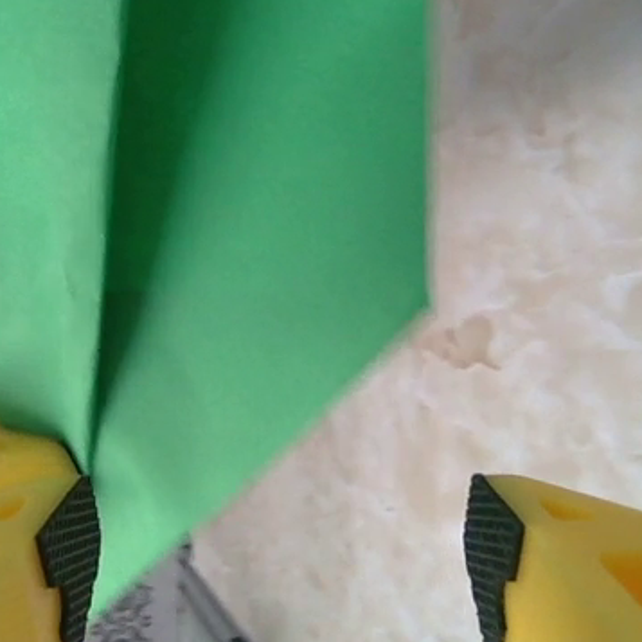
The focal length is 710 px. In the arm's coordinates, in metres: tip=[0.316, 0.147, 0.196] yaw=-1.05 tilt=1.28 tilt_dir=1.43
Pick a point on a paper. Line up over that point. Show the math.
Paper: pixel (243, 108)
Spot straight below the gripper: right of the image
Gap right in the image ≈ -0.016 m
Gap up in the image ≈ 0.061 m
Image right, in the arm's axes = (cos(yaw), sin(yaw)) = (cos(-1.05), sin(-1.05)) = (0.498, -0.867)
Image up, in the arm's axes = (-sin(yaw), cos(yaw)) = (0.867, 0.498)
Move = gap right × image right + gap up × image up = -0.016 × (0.498, -0.867) + 0.061 × (0.867, 0.498) = (0.045, 0.044) m
Target = tip + move = (0.316, 0.147) + (0.045, 0.044) = (0.361, 0.191) m
Distance to move = √(0.045² + 0.044²) = 0.063 m
Lined up already (within 0.02 m)? 0.063 ≥ 0.02, so no
